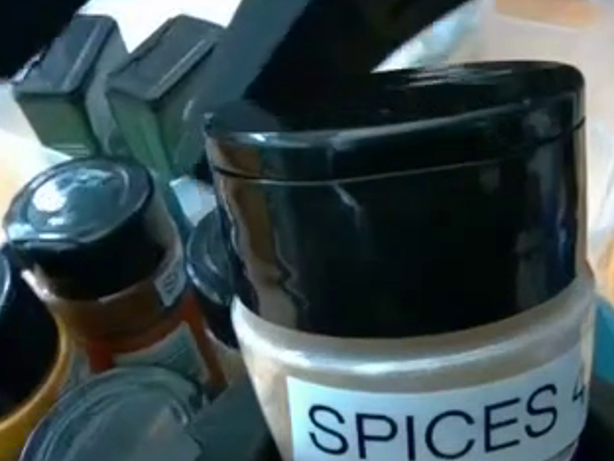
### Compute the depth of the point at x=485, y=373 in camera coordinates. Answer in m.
0.063 meters

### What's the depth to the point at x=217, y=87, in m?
0.094 meters

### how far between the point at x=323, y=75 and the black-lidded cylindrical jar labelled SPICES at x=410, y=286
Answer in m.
0.043 meters

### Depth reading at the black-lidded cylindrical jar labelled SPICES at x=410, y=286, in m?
0.061 meters

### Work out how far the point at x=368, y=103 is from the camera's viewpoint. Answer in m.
0.070 meters

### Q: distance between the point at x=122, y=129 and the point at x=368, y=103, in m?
0.227 meters

